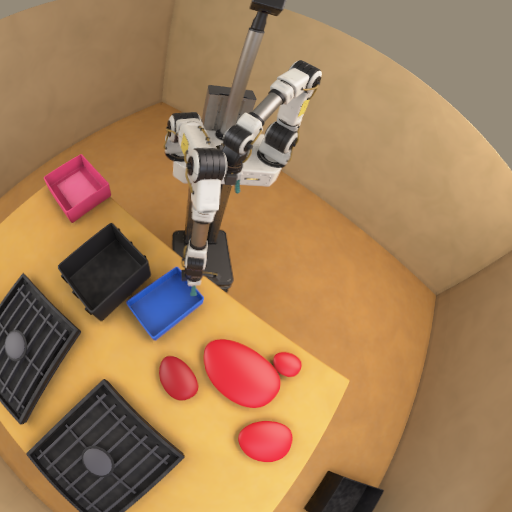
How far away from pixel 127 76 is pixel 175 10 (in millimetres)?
1005

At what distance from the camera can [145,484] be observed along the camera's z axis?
0.56 m

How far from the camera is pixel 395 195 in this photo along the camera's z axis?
2.18 metres

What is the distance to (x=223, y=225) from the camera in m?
2.18

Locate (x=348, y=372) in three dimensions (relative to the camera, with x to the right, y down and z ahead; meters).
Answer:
(0.772, 0.972, 1.824)

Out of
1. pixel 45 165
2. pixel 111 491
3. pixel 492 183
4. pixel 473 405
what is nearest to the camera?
pixel 111 491

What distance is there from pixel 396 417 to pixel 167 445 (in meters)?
2.10

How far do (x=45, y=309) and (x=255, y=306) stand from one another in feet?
4.74

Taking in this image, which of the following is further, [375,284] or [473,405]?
[375,284]

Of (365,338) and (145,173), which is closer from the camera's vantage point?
(365,338)

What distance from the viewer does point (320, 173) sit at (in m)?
2.53

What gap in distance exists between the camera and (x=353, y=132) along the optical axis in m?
2.01

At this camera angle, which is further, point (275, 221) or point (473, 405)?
point (275, 221)

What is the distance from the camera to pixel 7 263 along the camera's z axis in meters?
0.77

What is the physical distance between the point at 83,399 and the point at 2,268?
0.76 meters

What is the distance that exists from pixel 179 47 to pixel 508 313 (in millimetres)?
4443

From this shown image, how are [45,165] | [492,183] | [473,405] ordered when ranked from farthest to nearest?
[45,165]
[492,183]
[473,405]

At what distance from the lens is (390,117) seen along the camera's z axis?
67.24 inches

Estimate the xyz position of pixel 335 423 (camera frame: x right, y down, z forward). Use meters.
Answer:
(0.624, 1.315, 1.579)

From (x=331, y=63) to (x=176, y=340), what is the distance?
2.34m

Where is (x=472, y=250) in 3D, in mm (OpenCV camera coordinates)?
(2310, -59, 1950)

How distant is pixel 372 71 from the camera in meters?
1.51

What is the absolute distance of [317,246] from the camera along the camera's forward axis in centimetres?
237.4
